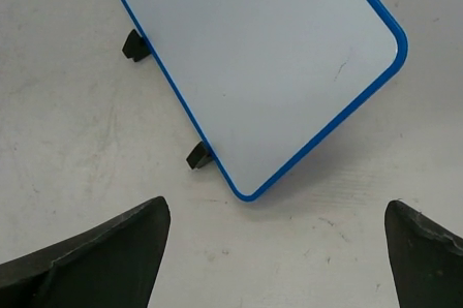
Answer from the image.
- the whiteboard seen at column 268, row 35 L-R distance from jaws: 1.5 cm to the left.
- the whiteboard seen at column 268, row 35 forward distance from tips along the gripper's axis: 20.8 cm.
